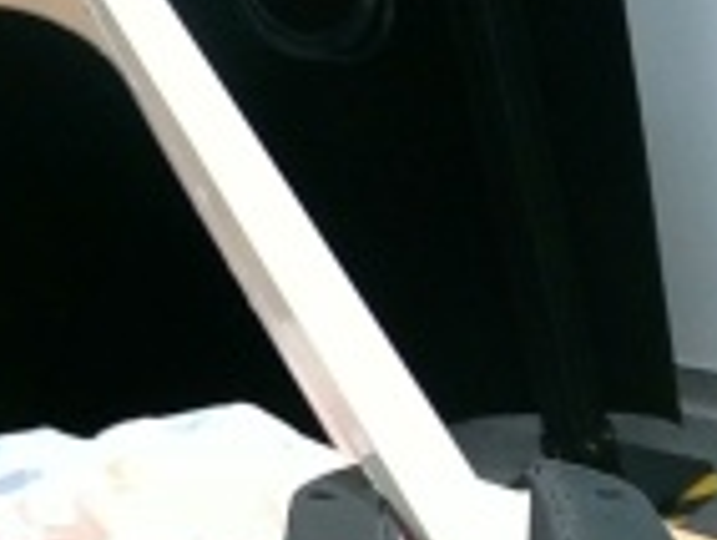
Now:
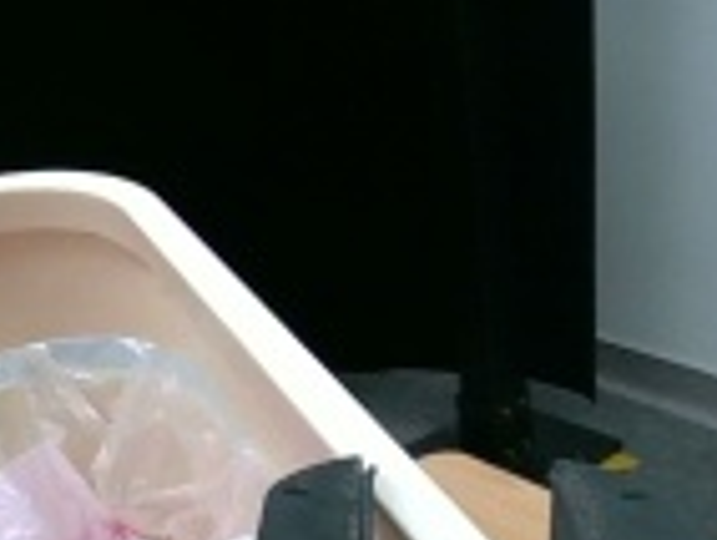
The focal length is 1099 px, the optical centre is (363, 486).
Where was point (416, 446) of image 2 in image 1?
[507, 487]
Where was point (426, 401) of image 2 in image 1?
[510, 445]
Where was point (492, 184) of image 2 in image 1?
[550, 227]
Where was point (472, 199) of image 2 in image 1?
[532, 244]
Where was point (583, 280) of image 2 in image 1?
[652, 308]
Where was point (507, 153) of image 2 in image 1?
[561, 196]
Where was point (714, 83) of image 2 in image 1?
out of view
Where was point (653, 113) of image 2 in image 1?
[702, 137]
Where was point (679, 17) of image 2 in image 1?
[715, 41]
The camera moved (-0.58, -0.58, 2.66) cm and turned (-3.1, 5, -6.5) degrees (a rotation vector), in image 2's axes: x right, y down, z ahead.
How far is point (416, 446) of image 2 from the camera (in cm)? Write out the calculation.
In image 1: (507, 487)
Lens distortion: small
With the camera's turn undone = (507, 487) rotated by (3.1, -5, 6.5) degrees = (413, 439)
Parallax in y = 439 - 446 = -7 px, too small to triangulate
Estimated depth: about 180.6 cm
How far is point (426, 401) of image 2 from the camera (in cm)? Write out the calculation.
In image 1: (510, 445)
Lens distortion: small
With the camera's turn undone = (510, 445) rotated by (3.1, -5, 6.5) degrees = (421, 397)
Parallax in x = 421 - 426 = -5 px, too small to triangulate
Estimated depth: about 187.9 cm
